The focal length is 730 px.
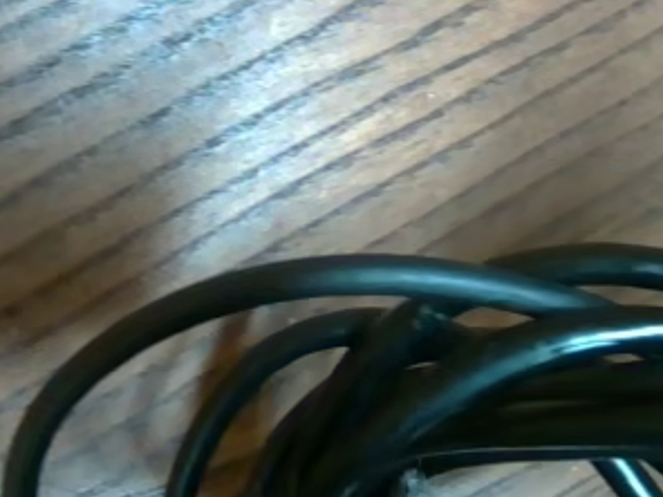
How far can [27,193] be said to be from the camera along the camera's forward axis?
0.118m

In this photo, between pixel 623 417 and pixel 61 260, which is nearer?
pixel 623 417

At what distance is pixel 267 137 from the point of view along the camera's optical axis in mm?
129

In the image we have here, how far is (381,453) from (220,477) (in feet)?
0.177

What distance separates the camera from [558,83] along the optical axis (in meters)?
0.147

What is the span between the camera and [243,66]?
4.98 inches

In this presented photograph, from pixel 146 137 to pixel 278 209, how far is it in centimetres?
2.6

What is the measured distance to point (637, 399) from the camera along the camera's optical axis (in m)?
0.080

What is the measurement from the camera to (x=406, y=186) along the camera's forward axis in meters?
0.139

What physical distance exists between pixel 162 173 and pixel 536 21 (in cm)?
7.9

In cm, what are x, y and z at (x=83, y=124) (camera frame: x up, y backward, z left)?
(2.0, -11.9, 4.0)

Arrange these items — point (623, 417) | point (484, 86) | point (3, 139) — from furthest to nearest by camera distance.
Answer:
1. point (484, 86)
2. point (3, 139)
3. point (623, 417)

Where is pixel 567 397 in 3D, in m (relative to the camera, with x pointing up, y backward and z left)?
(-0.018, -0.085, -0.028)

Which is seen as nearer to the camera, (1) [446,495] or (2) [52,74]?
(2) [52,74]

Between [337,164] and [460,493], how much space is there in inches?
2.92

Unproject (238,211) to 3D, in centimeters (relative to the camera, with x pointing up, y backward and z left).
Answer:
(0.6, -12.9, 1.6)

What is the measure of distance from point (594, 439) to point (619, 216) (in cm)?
8.8

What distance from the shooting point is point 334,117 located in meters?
0.133

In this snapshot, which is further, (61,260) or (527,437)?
(61,260)

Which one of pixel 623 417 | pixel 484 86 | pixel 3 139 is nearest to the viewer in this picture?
pixel 623 417

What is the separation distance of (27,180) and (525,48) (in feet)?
0.312

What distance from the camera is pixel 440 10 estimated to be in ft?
0.450

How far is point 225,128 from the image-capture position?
0.127 metres
